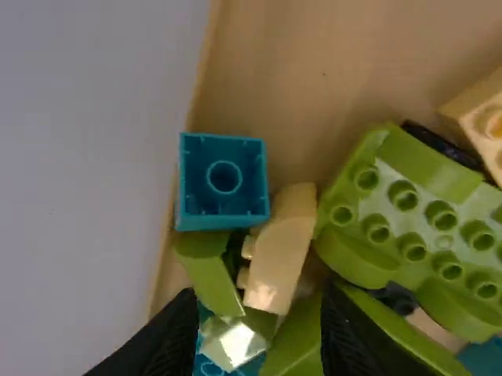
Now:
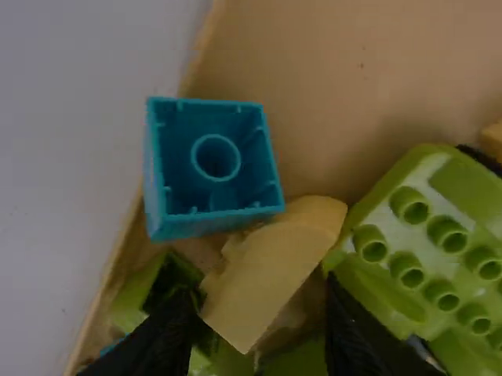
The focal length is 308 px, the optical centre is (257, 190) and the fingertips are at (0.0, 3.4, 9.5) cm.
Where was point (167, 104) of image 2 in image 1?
[193, 138]
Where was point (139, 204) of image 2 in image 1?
[173, 202]
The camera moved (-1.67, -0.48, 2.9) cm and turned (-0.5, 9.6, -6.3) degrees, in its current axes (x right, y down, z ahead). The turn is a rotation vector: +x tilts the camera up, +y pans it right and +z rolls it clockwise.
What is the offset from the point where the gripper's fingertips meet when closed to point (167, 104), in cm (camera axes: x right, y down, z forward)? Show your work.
Match in image 1: (193, 138)
Lens distortion: small
Corrected for the turn = (193, 138) rotated by (0.5, -9.6, 6.3) degrees = (143, 123)
Shift in x = 143 − 167 = -24 px
Pixels from centre = 143 − 257 = -114 px
Depth = (focal length × move right − pixels from centre × move ahead) / shift = (308 × (-1.67) − (-114) × 2.9) / (-24) = (-514.36 − (-330.6)) / (-24) = -183.76 / (-24) = 7.7 cm
Right of the camera = (x − centre x) × depth / focal length = (167 − 257) × 7.7 / 308 = -2.2 cm
Down from the camera = (y − centre y) × depth / focal length = (104 − 190) × 7.7 / 308 = -2.2 cm
From the fingertips = (right, down, depth) − fingertips = (-2.2, -2.2, 7.7) − (0.0, 3.4, 9.5) = (-2.2, -5.6, -1.8) cm
Is that point where the fingertips would close? no
